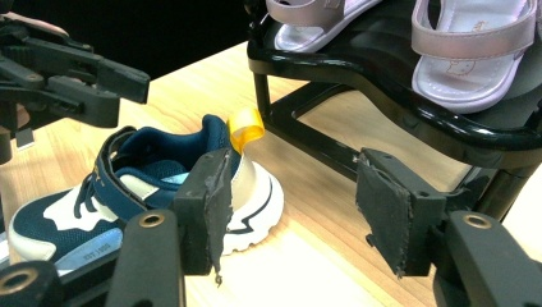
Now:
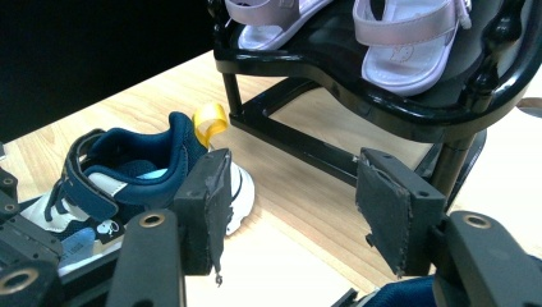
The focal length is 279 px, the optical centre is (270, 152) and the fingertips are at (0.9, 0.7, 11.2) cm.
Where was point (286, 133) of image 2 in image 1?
[316, 138]
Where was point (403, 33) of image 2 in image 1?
[468, 47]
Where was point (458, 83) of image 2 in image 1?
[524, 103]
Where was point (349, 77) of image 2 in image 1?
[394, 86]
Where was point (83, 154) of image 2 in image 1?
[113, 151]
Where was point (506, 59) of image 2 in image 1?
out of view
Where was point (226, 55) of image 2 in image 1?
[260, 55]
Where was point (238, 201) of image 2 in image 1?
[267, 209]
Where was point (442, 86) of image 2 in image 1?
[506, 105]
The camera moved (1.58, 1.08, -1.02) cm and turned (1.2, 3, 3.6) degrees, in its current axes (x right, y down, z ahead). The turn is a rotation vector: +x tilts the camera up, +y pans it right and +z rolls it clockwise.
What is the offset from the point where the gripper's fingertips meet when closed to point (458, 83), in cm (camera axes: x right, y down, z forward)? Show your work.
In image 1: (524, 103)
Lens distortion: small
Corrected for the turn = (524, 103) rotated by (-1.2, -3, -3.6) degrees = (494, 96)
Shift in x = 494 - 458 = 36 px
Pixels from centre = 494 - 270 = 224 px
Depth = (focal length · move right - pixels from centre · move ahead) / shift = (279 · 1.58 - 224 · (-1.02)) / 36 = (440.82 - (-228.48)) / 36 = 669.3 / 36 = 18.6 cm
Right of the camera ≈ 12.7 cm
Down from the camera ≈ -4.7 cm
From the fingertips = (right, down, depth) - fingertips = (12.7, -4.7, 18.6) - (0.9, 0.7, 11.2) = (11.8, -5.4, 7.4) cm
Between the fingers? no
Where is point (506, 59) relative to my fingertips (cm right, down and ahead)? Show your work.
In image 1: out of view, so can't triangulate
Depth ≈ 16.9 cm
Right of the camera ≈ 14.5 cm
Down from the camera ≈ -5.7 cm
From the fingertips = (right, down, depth) - fingertips = (14.5, -5.7, 16.9) - (0.9, 0.7, 11.2) = (13.6, -6.4, 5.7) cm
Between the fingers? no
